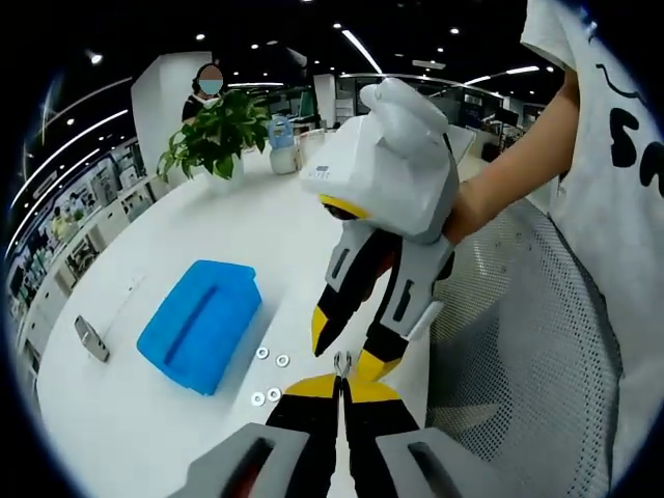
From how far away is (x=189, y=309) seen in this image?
260mm

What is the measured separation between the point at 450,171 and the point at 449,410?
8.68 inches

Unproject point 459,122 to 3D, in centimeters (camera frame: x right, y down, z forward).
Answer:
(289.2, -363.0, 403.8)

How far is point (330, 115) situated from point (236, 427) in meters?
6.080

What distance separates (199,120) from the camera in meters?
0.449

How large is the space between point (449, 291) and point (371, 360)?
187 mm

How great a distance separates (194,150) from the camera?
46.4cm

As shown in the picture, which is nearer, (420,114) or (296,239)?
(420,114)

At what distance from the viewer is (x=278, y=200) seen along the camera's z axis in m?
0.530

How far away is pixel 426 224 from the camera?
0.102 m

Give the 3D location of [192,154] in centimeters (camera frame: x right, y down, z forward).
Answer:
(-44.5, -33.5, 46.6)

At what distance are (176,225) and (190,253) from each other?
0.726ft

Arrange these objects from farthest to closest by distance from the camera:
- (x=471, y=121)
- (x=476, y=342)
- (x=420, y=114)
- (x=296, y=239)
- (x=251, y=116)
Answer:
(x=471, y=121) → (x=251, y=116) → (x=296, y=239) → (x=476, y=342) → (x=420, y=114)

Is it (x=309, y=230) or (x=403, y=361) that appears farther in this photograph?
(x=309, y=230)

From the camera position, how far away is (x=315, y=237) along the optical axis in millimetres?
398

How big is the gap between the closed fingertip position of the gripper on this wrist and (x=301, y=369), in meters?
0.126

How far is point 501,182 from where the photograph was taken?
12.8cm

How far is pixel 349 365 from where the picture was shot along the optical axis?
216 mm

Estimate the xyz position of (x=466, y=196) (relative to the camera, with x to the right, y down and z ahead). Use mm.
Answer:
(90, -52, 137)

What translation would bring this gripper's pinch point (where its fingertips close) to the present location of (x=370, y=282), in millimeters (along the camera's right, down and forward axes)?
(18, -47, 56)

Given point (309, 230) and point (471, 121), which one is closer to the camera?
point (309, 230)

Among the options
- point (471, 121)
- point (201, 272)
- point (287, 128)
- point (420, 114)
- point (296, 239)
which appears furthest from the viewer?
point (471, 121)

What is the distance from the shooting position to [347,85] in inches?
160.14

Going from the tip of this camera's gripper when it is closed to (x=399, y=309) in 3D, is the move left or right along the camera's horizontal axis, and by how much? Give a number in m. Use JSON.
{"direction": "right", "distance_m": 0.033}

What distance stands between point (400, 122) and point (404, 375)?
8.77 inches

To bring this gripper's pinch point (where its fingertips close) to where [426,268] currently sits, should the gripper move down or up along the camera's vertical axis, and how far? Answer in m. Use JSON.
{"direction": "up", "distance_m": 0.058}

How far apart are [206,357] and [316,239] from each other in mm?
271
